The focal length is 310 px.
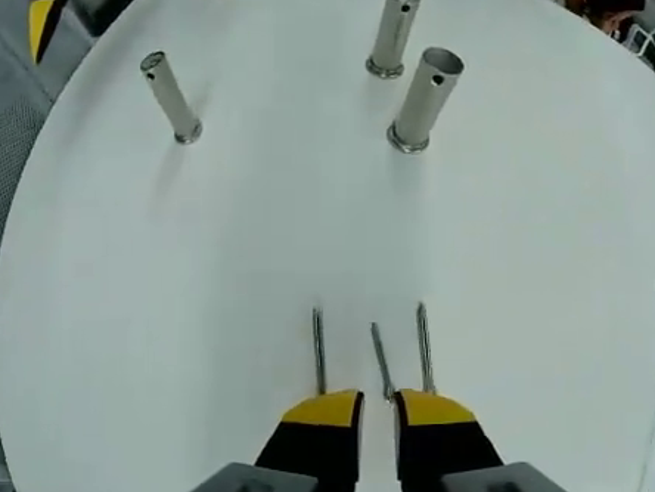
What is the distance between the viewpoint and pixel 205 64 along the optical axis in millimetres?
191

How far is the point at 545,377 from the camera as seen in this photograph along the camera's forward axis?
0.451 ft

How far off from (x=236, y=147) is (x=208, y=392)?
0.436ft

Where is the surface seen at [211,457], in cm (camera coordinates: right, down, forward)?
(-6.2, 10.4, 12.3)

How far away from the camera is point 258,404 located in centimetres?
13.3

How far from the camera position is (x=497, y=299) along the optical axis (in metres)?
0.150

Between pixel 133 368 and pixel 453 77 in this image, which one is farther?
pixel 133 368

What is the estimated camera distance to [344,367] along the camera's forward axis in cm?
14.0

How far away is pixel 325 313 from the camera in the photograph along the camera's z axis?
14.6cm

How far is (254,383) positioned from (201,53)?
229mm

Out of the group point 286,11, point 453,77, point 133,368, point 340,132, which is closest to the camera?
point 453,77

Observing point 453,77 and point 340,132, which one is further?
point 340,132

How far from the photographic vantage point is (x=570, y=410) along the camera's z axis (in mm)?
131

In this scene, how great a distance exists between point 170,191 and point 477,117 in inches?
7.95

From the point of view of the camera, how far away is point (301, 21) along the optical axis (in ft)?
0.682

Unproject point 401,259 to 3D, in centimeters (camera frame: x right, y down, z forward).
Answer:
(3.8, 0.7, 15.5)

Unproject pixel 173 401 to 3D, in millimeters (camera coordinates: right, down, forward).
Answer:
(-80, 77, 131)

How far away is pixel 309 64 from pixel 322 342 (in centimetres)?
17.8

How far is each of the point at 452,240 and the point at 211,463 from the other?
0.174m

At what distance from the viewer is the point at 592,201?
0.567 ft

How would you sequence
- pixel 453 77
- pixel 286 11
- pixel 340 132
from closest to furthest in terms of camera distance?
1. pixel 453 77
2. pixel 340 132
3. pixel 286 11

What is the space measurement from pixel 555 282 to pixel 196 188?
0.219m

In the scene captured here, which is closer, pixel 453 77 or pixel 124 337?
pixel 453 77
